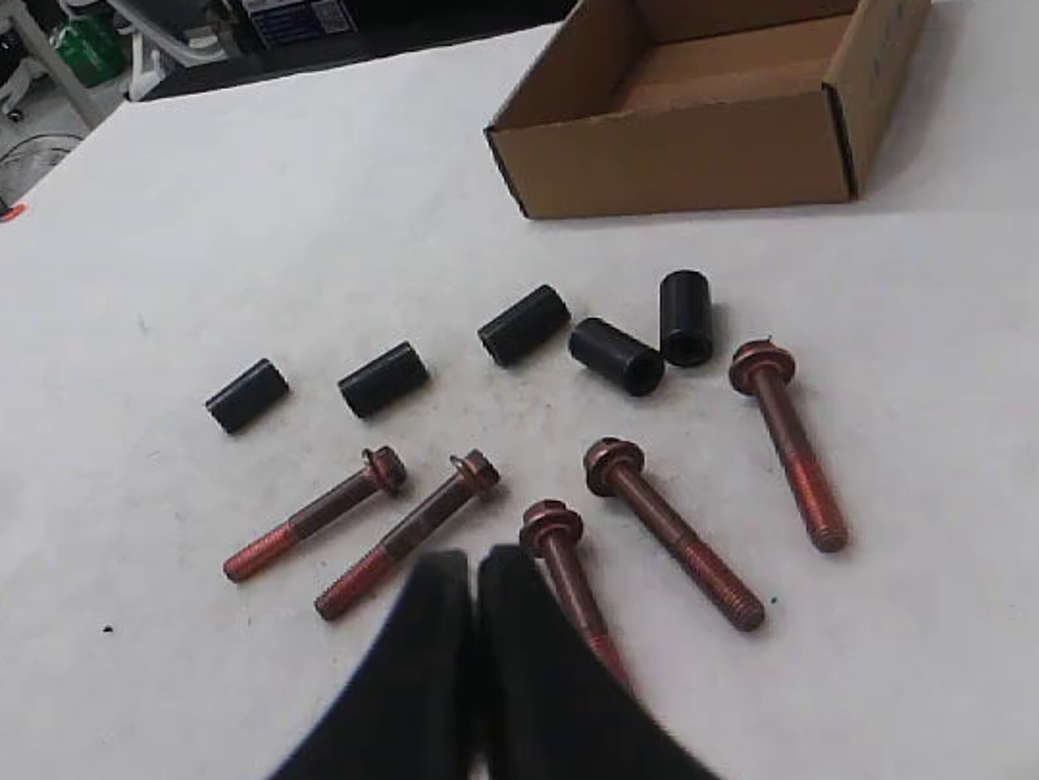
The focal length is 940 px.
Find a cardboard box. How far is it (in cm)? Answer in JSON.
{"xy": [724, 74], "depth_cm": 47.5}
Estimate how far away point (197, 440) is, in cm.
42.9
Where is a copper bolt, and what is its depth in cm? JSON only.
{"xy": [762, 368], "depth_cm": 30.2}
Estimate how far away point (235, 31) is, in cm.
95.6
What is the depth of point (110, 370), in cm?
51.5
